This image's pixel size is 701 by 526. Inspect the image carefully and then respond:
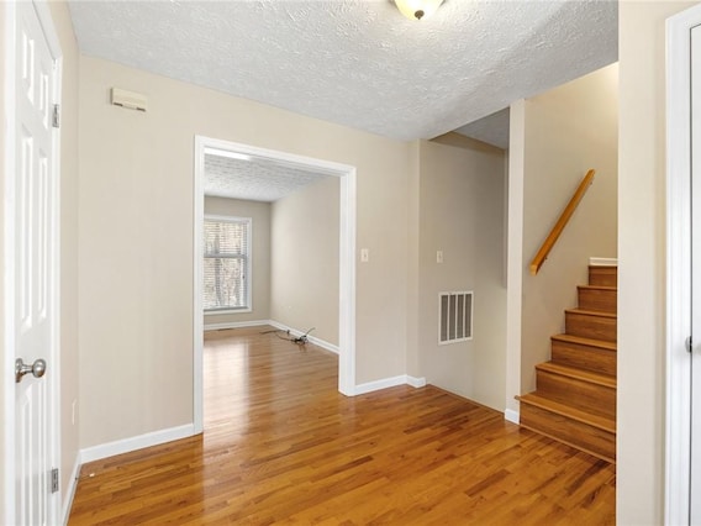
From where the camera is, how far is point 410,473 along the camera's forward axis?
210cm

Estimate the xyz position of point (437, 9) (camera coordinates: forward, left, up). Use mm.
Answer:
(1721, -425, 1228)

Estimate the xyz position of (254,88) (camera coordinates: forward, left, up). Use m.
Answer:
(2.60, 0.68, 1.25)

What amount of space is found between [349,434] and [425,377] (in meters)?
1.28

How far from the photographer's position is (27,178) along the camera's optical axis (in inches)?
48.4

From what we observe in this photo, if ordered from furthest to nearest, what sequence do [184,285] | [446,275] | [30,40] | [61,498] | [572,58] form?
[446,275], [184,285], [572,58], [61,498], [30,40]

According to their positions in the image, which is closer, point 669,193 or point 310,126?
point 669,193

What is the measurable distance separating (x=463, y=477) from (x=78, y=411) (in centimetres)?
229

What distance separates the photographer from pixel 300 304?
6057 mm

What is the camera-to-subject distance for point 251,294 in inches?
278

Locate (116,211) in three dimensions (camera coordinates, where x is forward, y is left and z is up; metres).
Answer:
(2.35, 1.47, 0.32)

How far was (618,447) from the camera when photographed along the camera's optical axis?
4.75ft

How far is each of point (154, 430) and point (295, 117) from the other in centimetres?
254

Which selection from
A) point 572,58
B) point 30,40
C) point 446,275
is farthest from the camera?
point 446,275

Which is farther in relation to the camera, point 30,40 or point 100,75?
point 100,75

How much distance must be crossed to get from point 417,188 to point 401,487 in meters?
2.59

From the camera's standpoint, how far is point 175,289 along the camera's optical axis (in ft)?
8.39

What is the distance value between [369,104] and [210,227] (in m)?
4.87

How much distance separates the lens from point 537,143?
2788 millimetres

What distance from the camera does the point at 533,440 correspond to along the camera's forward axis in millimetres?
2452

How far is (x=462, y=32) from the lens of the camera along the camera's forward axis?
1.89m

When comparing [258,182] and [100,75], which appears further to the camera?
[258,182]

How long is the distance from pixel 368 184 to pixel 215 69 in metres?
1.57
